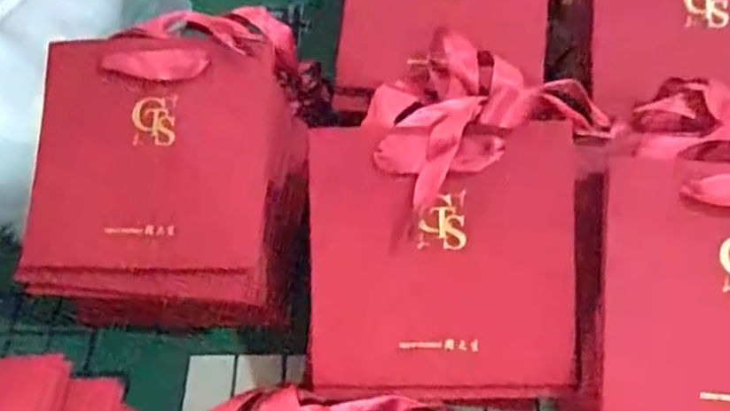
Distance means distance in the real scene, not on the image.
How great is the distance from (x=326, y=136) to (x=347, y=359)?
0.120 metres

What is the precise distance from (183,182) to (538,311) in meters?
0.218

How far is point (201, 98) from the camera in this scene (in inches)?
16.62

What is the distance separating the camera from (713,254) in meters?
0.362

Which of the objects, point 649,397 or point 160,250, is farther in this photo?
point 160,250

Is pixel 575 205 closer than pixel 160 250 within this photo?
Yes

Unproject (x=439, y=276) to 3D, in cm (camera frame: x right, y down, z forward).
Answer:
(4.0, 3.8, 38.2)

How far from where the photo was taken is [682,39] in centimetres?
47.3

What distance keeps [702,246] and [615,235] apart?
44 millimetres

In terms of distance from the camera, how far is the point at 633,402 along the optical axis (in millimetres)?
349

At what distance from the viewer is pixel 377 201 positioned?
1.247ft

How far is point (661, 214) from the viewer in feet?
1.193

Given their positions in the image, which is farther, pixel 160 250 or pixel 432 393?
pixel 160 250

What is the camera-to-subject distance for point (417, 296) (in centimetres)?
38.2

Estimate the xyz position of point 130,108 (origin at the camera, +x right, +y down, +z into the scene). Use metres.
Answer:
(-0.138, -0.057, 0.416)

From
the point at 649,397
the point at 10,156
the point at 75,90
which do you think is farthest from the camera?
the point at 10,156

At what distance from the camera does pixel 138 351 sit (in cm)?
45.0

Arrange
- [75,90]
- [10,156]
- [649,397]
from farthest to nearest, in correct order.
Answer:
[10,156]
[75,90]
[649,397]

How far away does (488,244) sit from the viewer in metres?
0.379

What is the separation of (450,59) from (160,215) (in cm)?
20.2

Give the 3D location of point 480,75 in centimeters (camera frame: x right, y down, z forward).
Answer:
(7.1, -8.0, 43.6)

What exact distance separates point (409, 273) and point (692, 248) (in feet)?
0.478

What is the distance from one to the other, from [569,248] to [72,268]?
288mm
